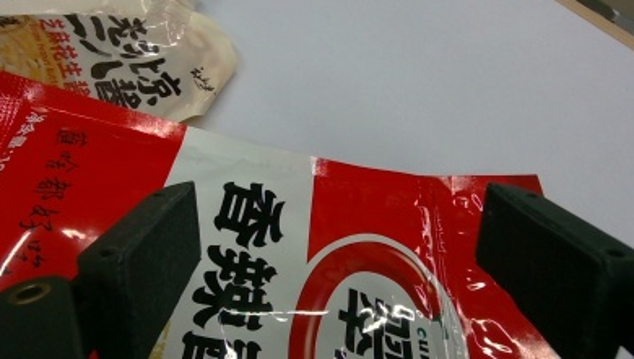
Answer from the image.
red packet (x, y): (x=306, y=250)
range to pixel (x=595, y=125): 231 mm
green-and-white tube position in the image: green-and-white tube not visible
